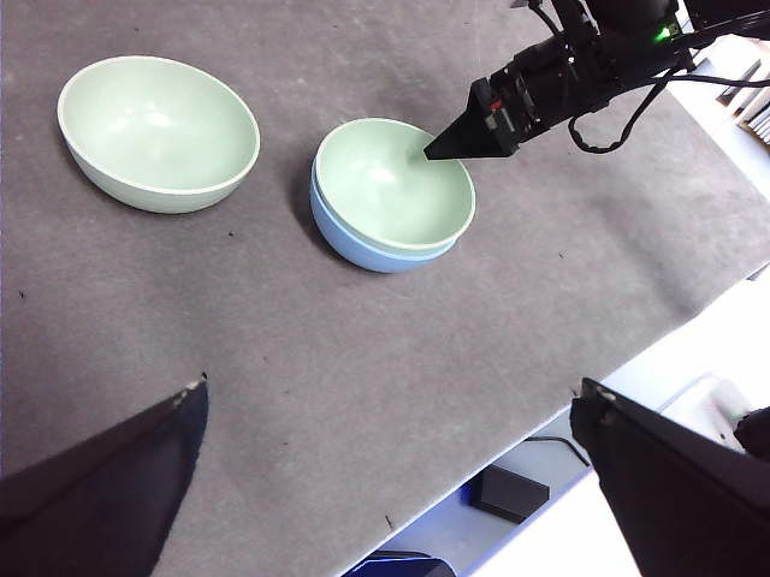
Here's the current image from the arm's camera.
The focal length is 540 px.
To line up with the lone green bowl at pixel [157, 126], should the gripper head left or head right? left
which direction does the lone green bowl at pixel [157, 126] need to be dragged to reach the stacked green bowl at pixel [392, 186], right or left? right
